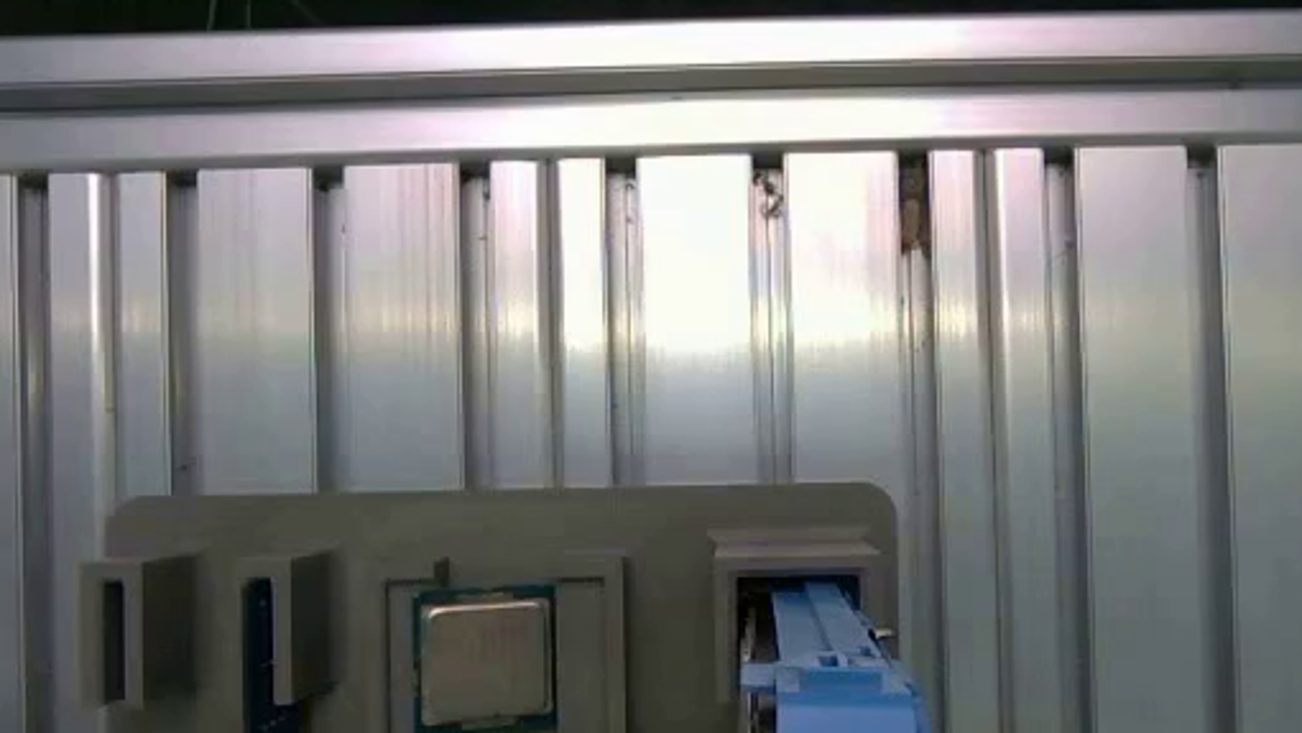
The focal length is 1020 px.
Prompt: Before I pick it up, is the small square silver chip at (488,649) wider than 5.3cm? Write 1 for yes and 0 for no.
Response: 0

